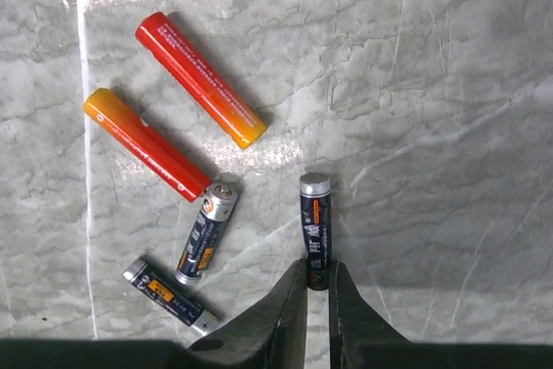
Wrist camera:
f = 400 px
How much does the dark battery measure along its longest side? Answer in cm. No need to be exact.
4
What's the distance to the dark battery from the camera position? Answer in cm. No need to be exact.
13
